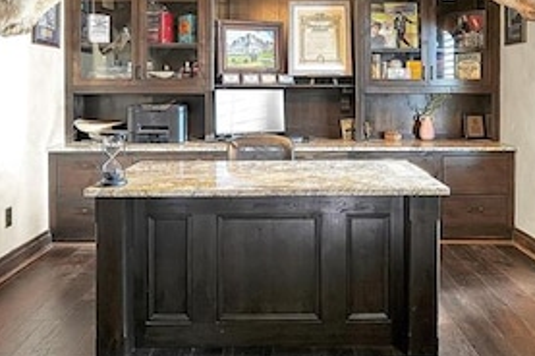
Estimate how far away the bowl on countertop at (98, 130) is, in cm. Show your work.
Endpoints: (72, 124), (123, 127)
Actual size: about 41.5 cm
Size in pixels = sqrt((123 - 72)^2 + (127 - 124)^2) = 51 px
Focal length: about 600 px
Distance = focal length * actual size / size in pixels = 600 * 41.5 / 51 = 488.2 cm
